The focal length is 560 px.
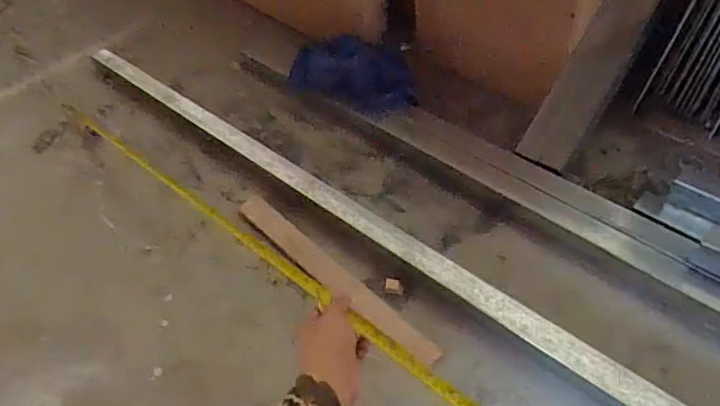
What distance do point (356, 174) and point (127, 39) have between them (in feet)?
3.006

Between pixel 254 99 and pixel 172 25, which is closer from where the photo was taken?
pixel 254 99

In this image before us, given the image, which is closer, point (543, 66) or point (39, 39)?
point (543, 66)

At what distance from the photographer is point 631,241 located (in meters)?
0.946

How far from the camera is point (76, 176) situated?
47.51 inches

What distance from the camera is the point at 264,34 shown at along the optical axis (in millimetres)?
1471

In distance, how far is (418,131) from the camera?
1198mm

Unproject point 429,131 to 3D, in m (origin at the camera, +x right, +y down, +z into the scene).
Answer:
(0.149, -0.152, 1.190)

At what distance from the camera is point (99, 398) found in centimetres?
89.2

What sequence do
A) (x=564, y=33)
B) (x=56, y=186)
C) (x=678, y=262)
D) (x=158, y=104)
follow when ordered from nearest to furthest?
(x=678, y=262) < (x=564, y=33) < (x=56, y=186) < (x=158, y=104)

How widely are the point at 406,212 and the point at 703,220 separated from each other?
49.2 cm

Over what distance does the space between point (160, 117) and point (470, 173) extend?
0.719 meters

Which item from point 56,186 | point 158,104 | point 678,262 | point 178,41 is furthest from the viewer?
point 178,41

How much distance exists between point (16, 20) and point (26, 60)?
0.237m

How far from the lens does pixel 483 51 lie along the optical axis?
1.139m

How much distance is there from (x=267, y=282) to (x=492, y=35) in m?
0.655

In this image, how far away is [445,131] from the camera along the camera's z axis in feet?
3.874

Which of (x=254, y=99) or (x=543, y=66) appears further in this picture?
(x=254, y=99)

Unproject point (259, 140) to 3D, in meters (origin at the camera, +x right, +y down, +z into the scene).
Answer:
(-0.218, -0.136, 1.214)

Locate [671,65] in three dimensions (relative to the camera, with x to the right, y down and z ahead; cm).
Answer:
(58.3, -25.8, 104.6)

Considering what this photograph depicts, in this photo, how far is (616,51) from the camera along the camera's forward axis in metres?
0.965

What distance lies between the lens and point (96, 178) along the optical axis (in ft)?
3.934

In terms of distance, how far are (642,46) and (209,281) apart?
91.6cm
